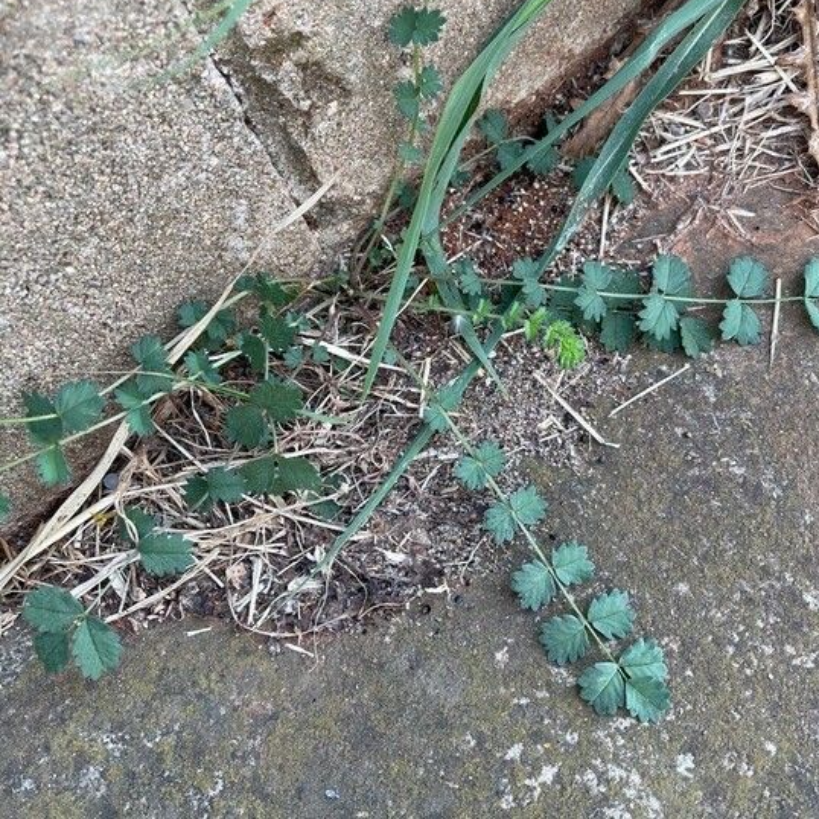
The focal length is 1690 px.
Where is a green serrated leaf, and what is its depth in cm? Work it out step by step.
Pixel: (213, 487)
Edge pixels: (184, 495), (244, 480)
Size in the image = sqrt((244 - 184)**2 + (495 - 480)**2) = 62 px
Actual size ~ 1.6 cm
Distance = focal length * actual size / size in the image = 1690 * 1.6 / 62 = 43.6 cm
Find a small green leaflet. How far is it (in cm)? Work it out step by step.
Pixel: (280, 475)
Edge pixels: (241, 474), (320, 477)
Size in the image = sqrt((320 - 241)**2 + (477 - 474)**2) = 79 px
Actual size ~ 2.0 cm
Distance = focal length * actual size / size in the image = 1690 * 2.0 / 79 = 42.8 cm
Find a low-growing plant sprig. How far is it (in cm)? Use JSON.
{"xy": [634, 306], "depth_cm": 47.2}
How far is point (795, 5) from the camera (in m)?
0.513
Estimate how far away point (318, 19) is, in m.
0.424
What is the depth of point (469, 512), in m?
0.448
